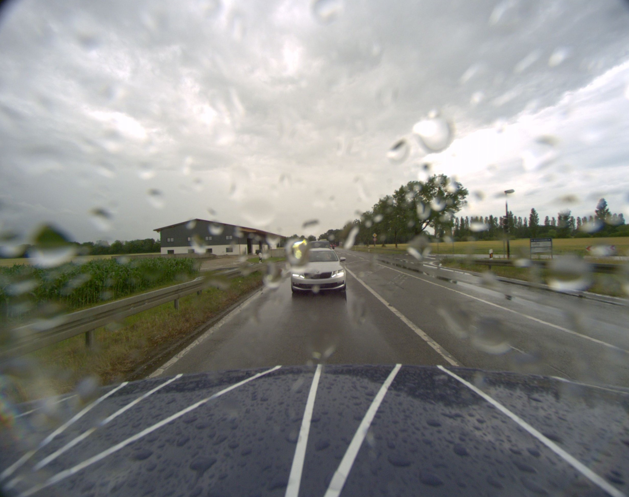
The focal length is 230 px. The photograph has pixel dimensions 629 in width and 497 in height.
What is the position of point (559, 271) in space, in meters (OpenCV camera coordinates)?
(8.92, 0.85, 8.27)

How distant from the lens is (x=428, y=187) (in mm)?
37989

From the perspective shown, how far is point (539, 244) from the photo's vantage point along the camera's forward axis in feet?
57.1

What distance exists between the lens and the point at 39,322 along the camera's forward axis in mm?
8558

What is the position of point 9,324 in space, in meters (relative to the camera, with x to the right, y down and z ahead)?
(-10.12, 2.51, 8.04)

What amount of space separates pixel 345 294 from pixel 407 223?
109 ft

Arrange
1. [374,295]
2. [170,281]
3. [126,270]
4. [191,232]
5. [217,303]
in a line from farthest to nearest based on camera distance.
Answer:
[191,232], [170,281], [126,270], [374,295], [217,303]

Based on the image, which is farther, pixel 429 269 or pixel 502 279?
pixel 429 269

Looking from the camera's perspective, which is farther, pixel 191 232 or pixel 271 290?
pixel 191 232

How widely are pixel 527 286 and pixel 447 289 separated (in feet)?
10.8

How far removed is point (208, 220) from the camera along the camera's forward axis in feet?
213

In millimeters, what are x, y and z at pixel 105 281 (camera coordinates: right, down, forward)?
(-9961, 1574, 11447)

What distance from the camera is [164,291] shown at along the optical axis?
509 inches

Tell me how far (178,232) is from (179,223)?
2.43m

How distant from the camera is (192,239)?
66.4 m

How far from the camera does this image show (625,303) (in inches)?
225

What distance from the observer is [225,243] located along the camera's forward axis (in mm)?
66097

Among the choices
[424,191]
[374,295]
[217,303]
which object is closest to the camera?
[217,303]

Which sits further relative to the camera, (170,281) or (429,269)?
(170,281)

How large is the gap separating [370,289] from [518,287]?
538 cm

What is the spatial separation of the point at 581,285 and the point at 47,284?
19.4 metres

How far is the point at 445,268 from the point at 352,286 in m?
8.71

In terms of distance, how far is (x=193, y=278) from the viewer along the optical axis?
16.9 meters
